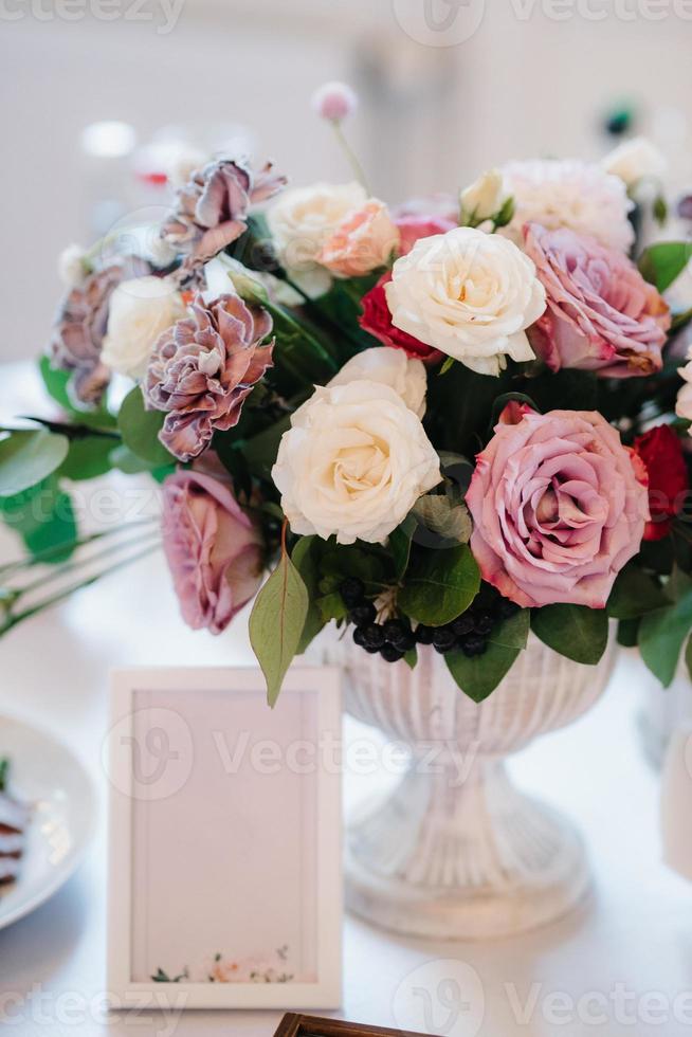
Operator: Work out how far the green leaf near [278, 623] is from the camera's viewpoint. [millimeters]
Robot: 682
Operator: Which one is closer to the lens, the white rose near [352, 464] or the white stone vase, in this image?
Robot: white rose
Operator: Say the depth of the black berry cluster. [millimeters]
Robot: 707
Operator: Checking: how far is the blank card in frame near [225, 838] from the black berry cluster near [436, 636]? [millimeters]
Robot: 152
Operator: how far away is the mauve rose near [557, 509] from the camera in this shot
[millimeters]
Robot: 677
